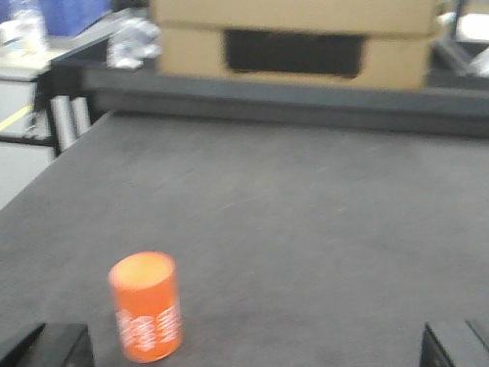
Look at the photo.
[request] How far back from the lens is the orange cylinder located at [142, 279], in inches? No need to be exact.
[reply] Estimated at 15 in.
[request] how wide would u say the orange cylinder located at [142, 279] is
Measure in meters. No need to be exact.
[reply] About 0.05 m.
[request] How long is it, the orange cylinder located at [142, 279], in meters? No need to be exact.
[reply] Probably 0.09 m.
